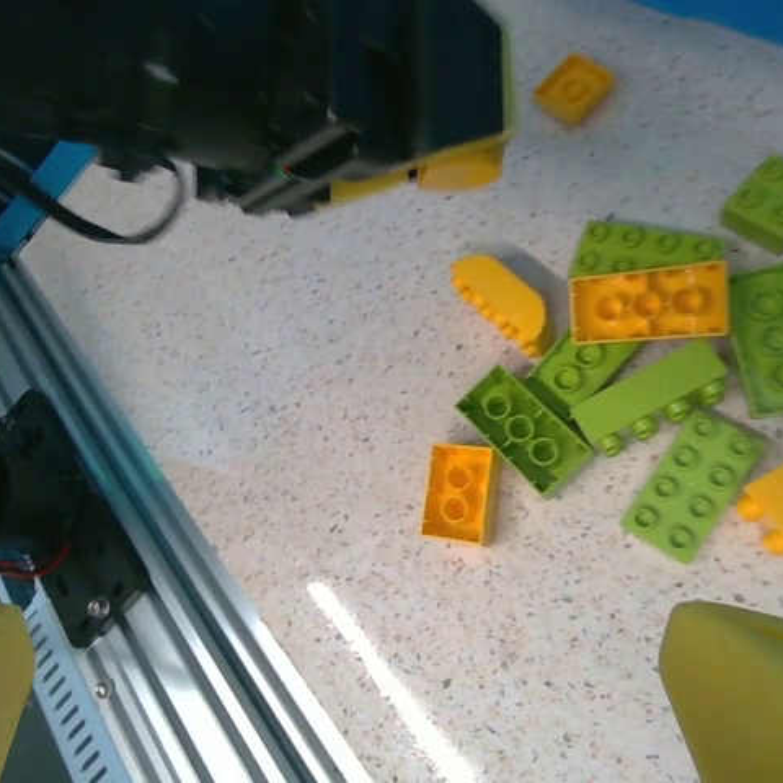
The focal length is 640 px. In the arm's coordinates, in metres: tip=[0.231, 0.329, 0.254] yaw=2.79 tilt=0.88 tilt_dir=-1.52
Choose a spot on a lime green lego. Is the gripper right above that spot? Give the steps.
Lime green lego: at (697, 480)
Where the gripper would land: (563, 618)
Error right in the picture ≈ 0.065 m
Error up in the picture ≈ 0.058 m
Picture right, in the arm's axes = (cos(yaw), sin(yaw)) = (cos(2.79), sin(2.79)) = (-0.939, 0.344)
Picture up, in the arm's axes = (-sin(yaw), cos(yaw)) = (-0.344, -0.939)
Move = error right × picture right + error up × picture up = 0.065 × (-0.939, 0.344) + 0.058 × (-0.344, -0.939) = (-0.081, -0.032) m
Target = tip + move = (0.231, 0.329) + (-0.081, -0.032) = (0.150, 0.297) m
Length of the move = √((-0.081)² + (-0.032)²) = 0.087 m
Lined up (within 0.02 m)? 0.087 ≥ 0.02, so no
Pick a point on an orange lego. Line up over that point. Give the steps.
Orange lego: at (667, 302)
Where the gripper would land: (563, 618)
Error right in the picture ≈ 0.064 m
Error up in the picture ≈ 0.133 m
Picture right, in the arm's axes = (cos(yaw), sin(yaw)) = (cos(2.79), sin(2.79)) = (-0.939, 0.344)
Picture up, in the arm's axes = (-sin(yaw), cos(yaw)) = (-0.344, -0.939)
Move = error right × picture right + error up × picture up = 0.064 × (-0.939, 0.344) + 0.133 × (-0.344, -0.939) = (-0.106, -0.103) m
Target = tip + move = (0.231, 0.329) + (-0.106, -0.103) = (0.125, 0.226) m
Length of the move = √((-0.106)² + (-0.103)²) = 0.148 m
Lined up before moving (within 0.02 m)? 0.148 ≥ 0.02, so no
